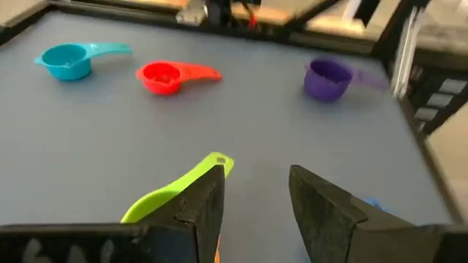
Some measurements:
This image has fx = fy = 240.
If you guide a person facing the camera toward the blue cup seen at column 66, row 59 by clock directions, with 12 straight ahead, is it closer to 9 o'clock or 3 o'clock? 3 o'clock
To nest the blue cup seen at column 66, row 59 onto the purple cup seen at column 329, row 71, which horizontal direction must the blue cup seen at column 66, row 59 move as the camera sees it: right or left? right
After mirroring the image top-to-bottom, is the purple cup seen at column 329, row 71 on the right or left side? right
